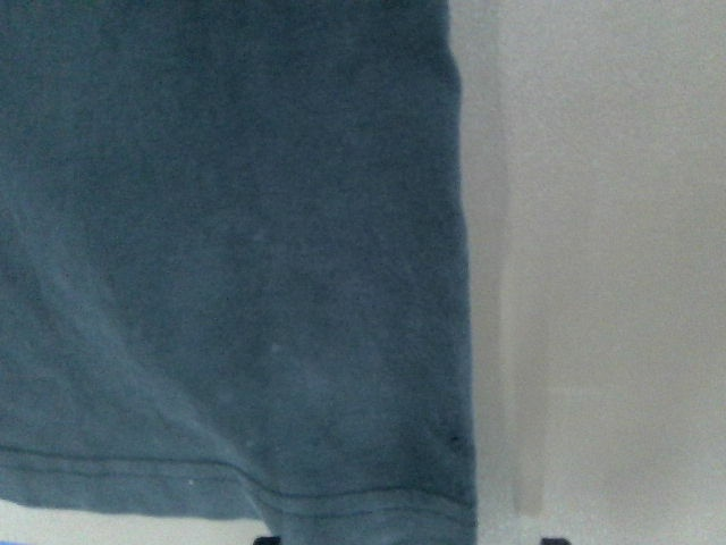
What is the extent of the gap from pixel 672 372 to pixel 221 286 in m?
0.125

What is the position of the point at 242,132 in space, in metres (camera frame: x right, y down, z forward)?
(-0.032, -0.036, 0.138)

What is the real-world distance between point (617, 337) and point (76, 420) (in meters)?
0.165

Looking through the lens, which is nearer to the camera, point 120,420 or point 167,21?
point 167,21

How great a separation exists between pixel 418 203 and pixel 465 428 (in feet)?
0.212

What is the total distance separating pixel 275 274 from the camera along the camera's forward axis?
143 millimetres

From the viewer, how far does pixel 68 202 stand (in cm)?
14.5

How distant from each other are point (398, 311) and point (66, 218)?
0.095 metres

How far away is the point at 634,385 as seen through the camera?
14.4 cm

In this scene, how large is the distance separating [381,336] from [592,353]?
58 millimetres

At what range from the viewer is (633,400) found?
0.475ft

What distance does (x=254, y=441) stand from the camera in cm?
15.3

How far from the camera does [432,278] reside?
13.9 cm

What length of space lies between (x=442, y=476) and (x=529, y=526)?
0.033m

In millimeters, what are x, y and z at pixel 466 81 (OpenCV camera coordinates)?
(26, -49, 135)

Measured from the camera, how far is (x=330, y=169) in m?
0.135

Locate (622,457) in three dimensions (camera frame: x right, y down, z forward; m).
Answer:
(0.073, 0.053, 0.149)

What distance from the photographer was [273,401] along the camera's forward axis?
0.151 metres

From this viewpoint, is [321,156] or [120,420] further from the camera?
[120,420]

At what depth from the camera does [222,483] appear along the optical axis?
163 mm
